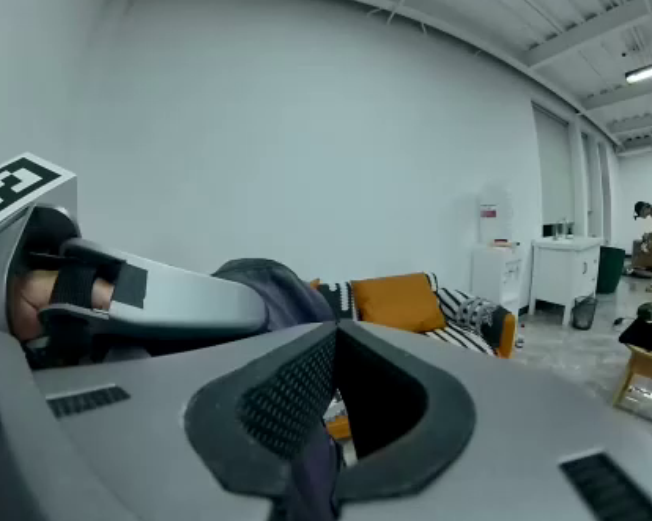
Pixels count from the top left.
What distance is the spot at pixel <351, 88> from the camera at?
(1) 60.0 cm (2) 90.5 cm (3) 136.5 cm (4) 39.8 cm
(3) 136.5 cm
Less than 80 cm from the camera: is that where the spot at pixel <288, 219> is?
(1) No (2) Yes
(1) No
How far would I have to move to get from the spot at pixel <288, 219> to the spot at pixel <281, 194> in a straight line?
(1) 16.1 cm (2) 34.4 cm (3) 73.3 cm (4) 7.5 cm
(1) 16.1 cm
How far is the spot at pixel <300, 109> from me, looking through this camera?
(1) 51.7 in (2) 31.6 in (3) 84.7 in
(1) 51.7 in
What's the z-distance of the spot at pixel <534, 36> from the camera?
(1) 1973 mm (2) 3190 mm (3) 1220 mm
(3) 1220 mm
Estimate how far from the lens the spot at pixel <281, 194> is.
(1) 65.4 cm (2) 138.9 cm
(2) 138.9 cm
